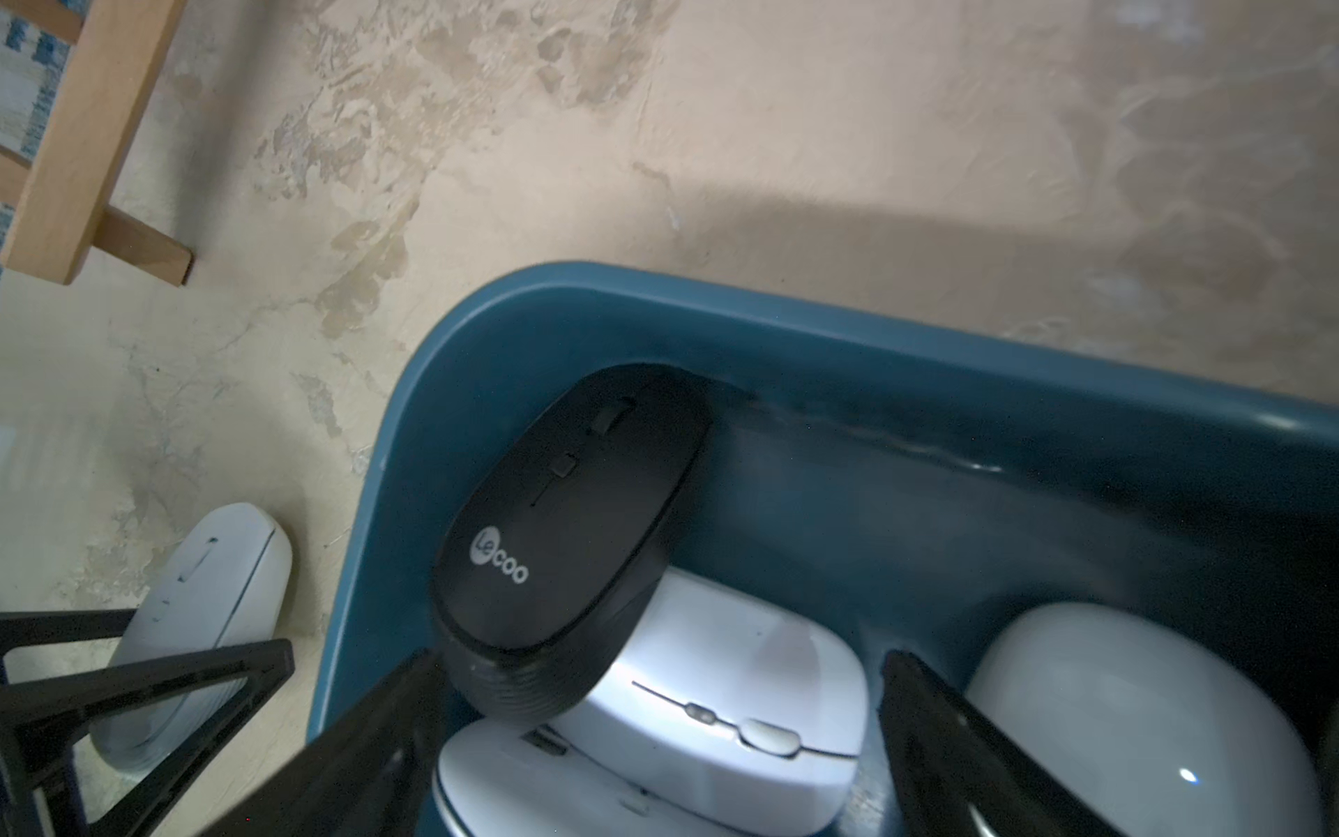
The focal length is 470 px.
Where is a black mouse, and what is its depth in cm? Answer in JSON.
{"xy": [565, 533], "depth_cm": 11.9}
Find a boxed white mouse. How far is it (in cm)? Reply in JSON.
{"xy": [722, 713], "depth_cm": 12.5}
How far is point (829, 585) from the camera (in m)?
0.142
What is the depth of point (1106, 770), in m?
0.095
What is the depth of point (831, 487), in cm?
14.3
